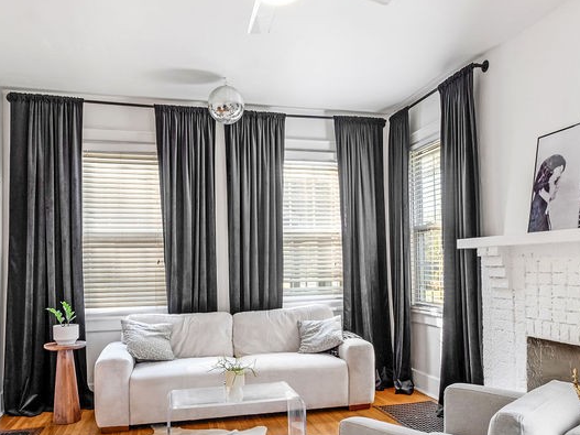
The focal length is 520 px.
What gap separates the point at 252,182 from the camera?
4891mm

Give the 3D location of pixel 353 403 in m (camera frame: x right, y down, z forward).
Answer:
(0.52, 1.53, 4.17)

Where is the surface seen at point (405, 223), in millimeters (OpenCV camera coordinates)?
(1070, 64, 4831)

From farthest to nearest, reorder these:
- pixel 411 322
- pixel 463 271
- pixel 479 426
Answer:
pixel 411 322
pixel 463 271
pixel 479 426

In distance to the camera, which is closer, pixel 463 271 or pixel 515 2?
pixel 515 2

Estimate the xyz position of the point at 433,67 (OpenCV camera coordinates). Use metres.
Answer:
(1.11, -1.14, 4.14)

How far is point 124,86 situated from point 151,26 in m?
1.20

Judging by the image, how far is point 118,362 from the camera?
3.76 metres

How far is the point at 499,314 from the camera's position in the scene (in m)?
3.52

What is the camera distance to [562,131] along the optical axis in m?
3.11

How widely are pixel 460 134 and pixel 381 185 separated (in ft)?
4.30

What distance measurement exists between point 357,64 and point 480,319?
211cm

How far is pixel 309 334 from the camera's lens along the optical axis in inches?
178

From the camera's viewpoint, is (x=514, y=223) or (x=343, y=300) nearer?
(x=514, y=223)

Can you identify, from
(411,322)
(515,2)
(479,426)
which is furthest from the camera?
(411,322)

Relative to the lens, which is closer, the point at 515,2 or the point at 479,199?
the point at 515,2

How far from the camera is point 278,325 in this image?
4.63 meters

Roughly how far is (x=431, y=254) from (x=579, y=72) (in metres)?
2.04

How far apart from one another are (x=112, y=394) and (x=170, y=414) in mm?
959

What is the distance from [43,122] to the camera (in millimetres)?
4516

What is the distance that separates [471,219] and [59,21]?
119 inches

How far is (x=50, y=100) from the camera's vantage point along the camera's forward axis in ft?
14.9

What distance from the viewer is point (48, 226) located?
4.42 m
